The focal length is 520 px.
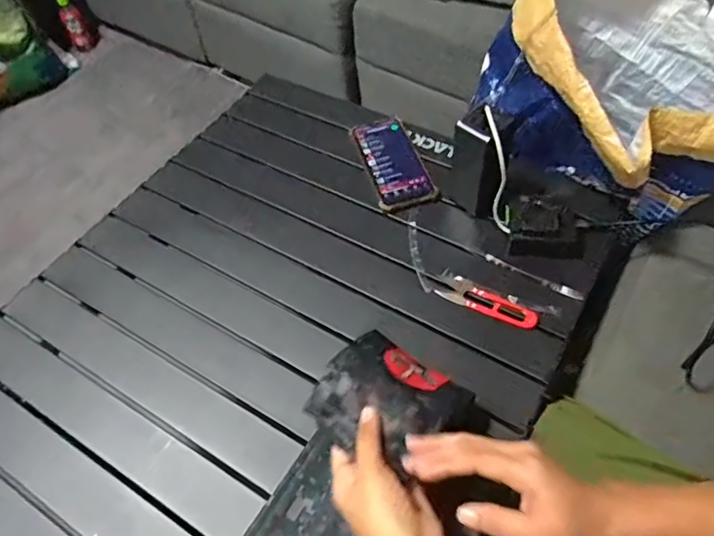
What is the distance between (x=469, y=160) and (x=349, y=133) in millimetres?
191

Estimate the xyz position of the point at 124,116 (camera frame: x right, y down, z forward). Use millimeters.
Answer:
(-660, -432, 1522)

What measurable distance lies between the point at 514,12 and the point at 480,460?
20.91 inches

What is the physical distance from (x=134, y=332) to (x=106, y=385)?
0.214 ft

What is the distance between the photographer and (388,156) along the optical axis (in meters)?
0.73

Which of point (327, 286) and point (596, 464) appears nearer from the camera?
point (596, 464)

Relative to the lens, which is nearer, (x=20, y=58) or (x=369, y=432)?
(x=369, y=432)

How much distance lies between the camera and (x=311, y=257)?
0.66 metres

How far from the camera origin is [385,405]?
17.08 inches

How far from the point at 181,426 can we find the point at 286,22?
104.3 centimetres

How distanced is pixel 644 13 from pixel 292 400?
2.049 feet

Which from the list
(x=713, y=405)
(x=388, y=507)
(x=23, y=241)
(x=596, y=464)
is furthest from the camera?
(x=23, y=241)

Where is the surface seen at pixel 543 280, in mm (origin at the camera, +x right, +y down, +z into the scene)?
(221, 15, 611)

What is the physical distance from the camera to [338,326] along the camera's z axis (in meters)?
0.60

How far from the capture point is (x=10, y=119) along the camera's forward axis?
157.5 cm

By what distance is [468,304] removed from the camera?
596 mm

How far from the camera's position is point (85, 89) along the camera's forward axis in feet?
5.26

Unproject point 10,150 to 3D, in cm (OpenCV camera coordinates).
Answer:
(-98.9, -33.6, 153.7)

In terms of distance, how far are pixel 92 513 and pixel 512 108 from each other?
66.6 centimetres

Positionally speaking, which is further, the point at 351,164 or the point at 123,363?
the point at 351,164

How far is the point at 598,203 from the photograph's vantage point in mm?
683

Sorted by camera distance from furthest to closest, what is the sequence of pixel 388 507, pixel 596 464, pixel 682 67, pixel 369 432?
pixel 682 67 → pixel 596 464 → pixel 369 432 → pixel 388 507

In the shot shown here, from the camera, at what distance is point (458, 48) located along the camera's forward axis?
3.459 ft
